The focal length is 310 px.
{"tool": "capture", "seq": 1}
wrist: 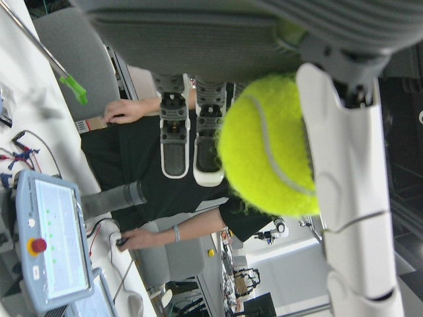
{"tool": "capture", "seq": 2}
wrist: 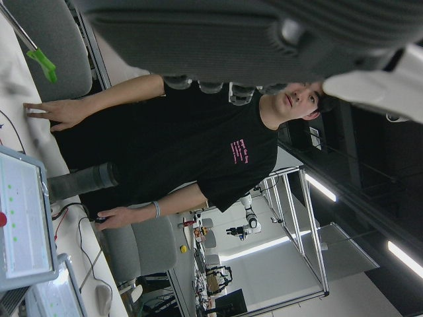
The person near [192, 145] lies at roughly 142.7 cm from the camera.
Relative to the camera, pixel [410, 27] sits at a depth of 7.5 cm.
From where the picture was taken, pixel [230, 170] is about 151.7 cm away.
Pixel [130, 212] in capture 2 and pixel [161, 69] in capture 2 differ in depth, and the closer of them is pixel [161, 69] in capture 2.
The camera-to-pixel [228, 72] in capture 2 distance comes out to 11.9 cm.
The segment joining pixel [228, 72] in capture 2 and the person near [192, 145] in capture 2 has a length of 131.3 cm.
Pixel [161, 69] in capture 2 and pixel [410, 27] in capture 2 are 8.5 cm apart.
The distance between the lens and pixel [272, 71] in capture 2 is 11.2 cm.
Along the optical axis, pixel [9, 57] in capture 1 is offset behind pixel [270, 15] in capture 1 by 81.6 cm.
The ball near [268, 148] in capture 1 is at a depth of 14.7 cm.
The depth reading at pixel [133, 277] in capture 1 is 132.9 cm.
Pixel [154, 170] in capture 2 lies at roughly 141.7 cm from the camera.
